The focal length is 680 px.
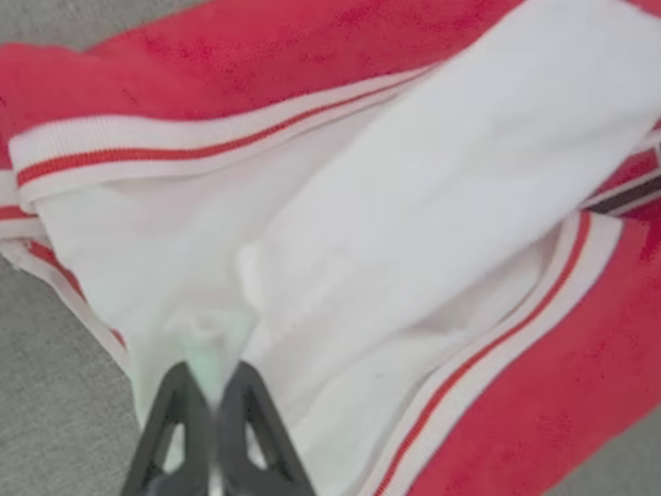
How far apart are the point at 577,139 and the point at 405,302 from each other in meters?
0.07

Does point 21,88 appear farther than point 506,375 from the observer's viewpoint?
No

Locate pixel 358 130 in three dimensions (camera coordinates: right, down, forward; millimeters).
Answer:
(7, -32, 185)

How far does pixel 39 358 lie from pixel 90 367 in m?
0.01

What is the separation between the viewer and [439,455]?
0.21 metres

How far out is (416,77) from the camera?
19.7 centimetres

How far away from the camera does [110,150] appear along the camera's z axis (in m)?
0.16

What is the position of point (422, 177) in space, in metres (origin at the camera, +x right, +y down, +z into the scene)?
(0.023, -0.018, 0.177)

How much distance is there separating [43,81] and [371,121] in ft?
0.28

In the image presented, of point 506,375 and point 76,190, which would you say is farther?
point 506,375

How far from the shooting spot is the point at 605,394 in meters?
0.23

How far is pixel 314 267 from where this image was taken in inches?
6.58

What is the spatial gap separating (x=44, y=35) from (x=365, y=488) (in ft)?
0.50

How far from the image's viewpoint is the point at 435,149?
0.584ft

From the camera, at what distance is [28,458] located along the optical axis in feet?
0.56

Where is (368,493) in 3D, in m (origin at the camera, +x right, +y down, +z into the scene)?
(0.011, 0.070, 0.192)

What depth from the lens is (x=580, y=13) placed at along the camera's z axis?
0.20 metres

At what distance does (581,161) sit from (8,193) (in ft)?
0.50

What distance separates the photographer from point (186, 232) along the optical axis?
6.35 inches

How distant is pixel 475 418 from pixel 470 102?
0.10 metres
